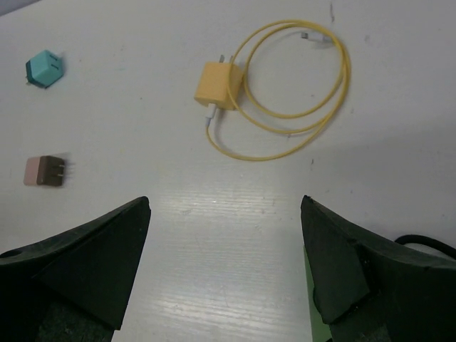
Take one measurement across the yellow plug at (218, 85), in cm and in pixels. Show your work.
Real size ≈ 4.4 cm
Endpoints: (214, 104), (224, 62)
Apparent size = √((224 - 214)² + (104 - 62)²) = 43 px
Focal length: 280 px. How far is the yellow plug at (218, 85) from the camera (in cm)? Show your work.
Depth = focal length × real size / apparent size = 280 × 4.4 / 43 = 28.7 cm
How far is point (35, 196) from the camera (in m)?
0.403
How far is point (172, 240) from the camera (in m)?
0.305
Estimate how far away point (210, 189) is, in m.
0.300
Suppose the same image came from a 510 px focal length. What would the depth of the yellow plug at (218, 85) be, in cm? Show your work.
Depth = focal length × real size / apparent size = 510 × 4.4 / 43 = 52.2 cm
